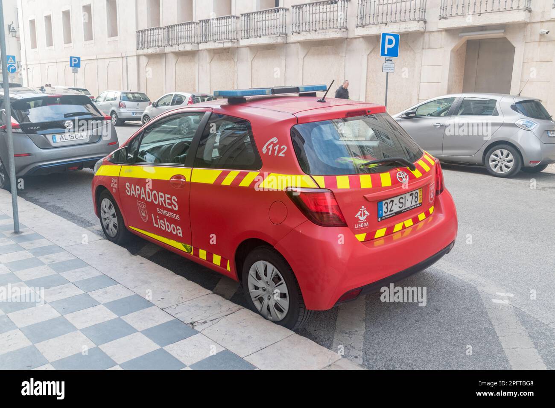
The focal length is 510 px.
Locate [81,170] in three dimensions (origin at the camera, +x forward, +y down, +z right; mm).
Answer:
(10516, -676, -4001)

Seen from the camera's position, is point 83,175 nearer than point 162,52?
Yes

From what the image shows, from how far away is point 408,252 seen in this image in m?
3.60

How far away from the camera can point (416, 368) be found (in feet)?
10.3

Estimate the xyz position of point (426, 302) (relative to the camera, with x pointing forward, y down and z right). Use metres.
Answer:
(4.11, 0.79, 1.19)

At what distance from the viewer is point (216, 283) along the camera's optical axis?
464cm

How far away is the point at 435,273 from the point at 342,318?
4.25ft

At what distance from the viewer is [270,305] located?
363cm

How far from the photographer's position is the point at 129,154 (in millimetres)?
5117

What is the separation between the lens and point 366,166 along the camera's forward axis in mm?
3504

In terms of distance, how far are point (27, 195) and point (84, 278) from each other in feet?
15.6

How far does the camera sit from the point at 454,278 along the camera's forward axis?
461cm

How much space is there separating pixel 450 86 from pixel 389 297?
52.4 ft

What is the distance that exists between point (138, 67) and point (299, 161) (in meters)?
31.8

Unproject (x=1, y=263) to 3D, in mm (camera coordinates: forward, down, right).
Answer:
(4820, 562, -2586)

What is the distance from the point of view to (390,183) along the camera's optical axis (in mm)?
3537

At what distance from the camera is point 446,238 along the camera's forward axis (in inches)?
156

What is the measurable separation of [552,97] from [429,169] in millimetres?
13906

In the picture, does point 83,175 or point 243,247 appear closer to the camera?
point 243,247

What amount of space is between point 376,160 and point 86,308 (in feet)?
7.88
